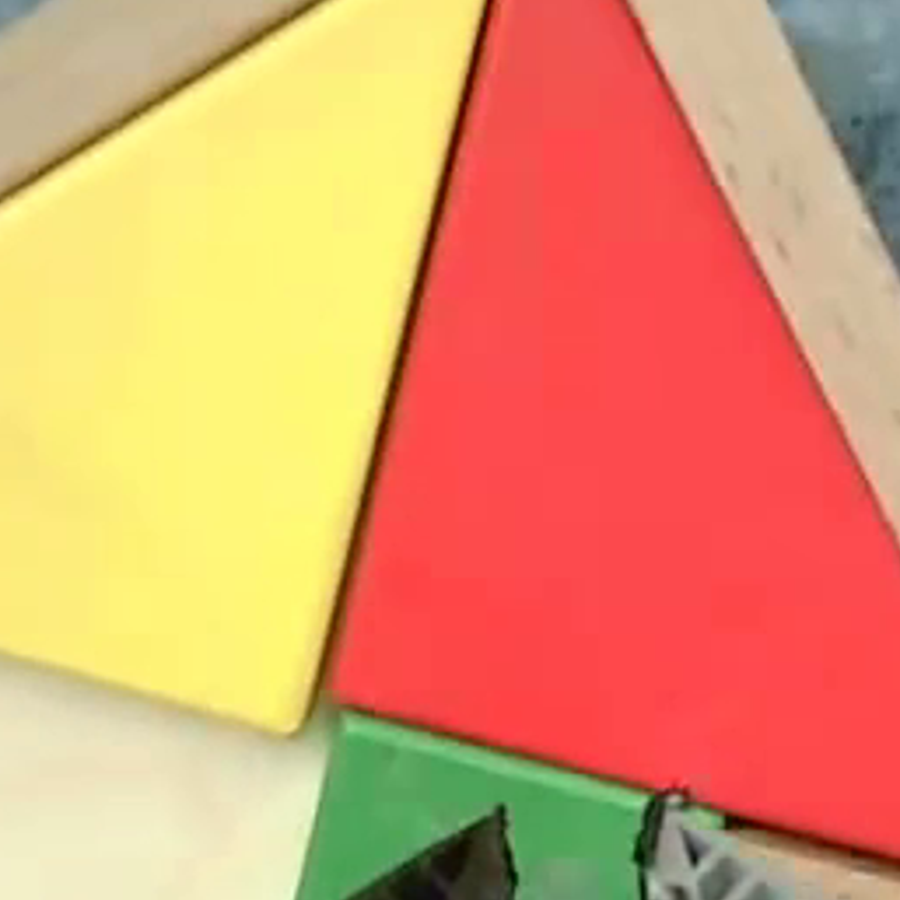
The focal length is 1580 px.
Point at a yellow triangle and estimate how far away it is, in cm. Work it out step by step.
Pixel: (78, 386)
Opposite edges: (7, 200), (313, 694)
Size in the image = sqrt((313 - 7)^2 + (694 - 200)^2) = 581 px
Physical size ≈ 4.7 cm
Depth = focal length * physical size / size in the image = 1580 * 4.7 / 581 = 12.8 cm
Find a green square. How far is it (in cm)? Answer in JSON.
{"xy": [393, 821], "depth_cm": 14.1}
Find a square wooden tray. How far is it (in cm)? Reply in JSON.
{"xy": [873, 260], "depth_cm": 12.6}
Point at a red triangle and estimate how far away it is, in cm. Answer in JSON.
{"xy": [632, 464], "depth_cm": 13.1}
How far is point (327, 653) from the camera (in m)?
0.140
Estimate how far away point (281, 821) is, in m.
0.150
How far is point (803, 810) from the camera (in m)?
0.139
